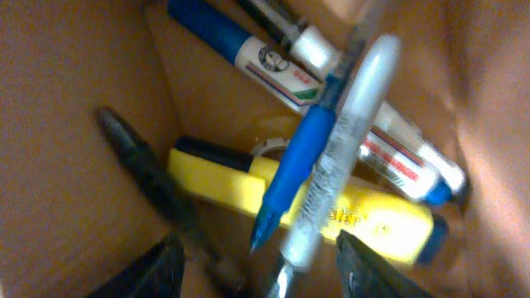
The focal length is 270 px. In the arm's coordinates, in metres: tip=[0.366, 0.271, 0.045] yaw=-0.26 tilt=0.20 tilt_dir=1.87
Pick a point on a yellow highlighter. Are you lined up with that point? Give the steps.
Yellow highlighter: pixel (225, 175)
Spot straight below the gripper: (265, 230)
Gap right in the picture ≈ -0.017 m
Gap up in the picture ≈ 0.019 m
Picture right, in the arm's axes = (cos(yaw), sin(yaw)) = (cos(-0.26), sin(-0.26)) = (0.966, -0.257)
Picture up, in the arm's axes = (-sin(yaw), cos(yaw)) = (0.257, 0.966)
Move = gap right · picture right + gap up · picture up = -0.017 · (0.966, -0.257) + 0.019 · (0.257, 0.966) = (-0.012, 0.023) m
Goal = tip + move = (0.366, 0.271) + (-0.012, 0.023) = (0.354, 0.294) m
Distance to move = √((-0.012)² + 0.023²) = 0.026 m
Lined up (within 0.02 m)? 0.026 ≥ 0.02, so no
